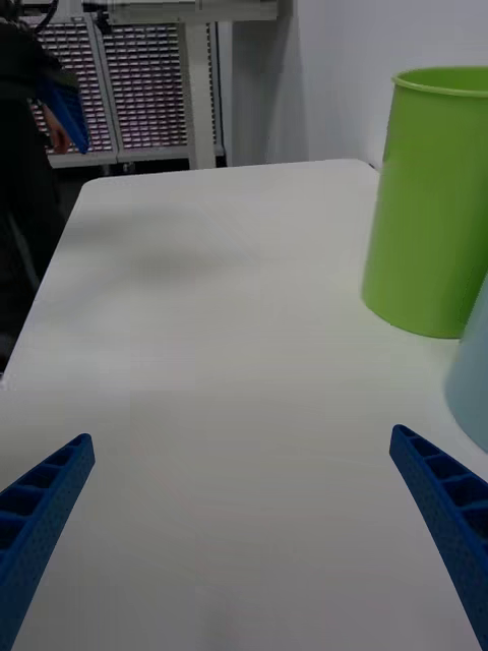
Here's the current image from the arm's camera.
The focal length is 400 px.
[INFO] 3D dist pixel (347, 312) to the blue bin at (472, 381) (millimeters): 172
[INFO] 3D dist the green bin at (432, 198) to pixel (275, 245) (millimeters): 275
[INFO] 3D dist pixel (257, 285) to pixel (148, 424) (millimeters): 236
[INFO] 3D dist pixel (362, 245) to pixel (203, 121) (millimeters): 1153
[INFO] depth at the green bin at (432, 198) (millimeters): 334
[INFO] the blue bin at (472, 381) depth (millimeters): 301
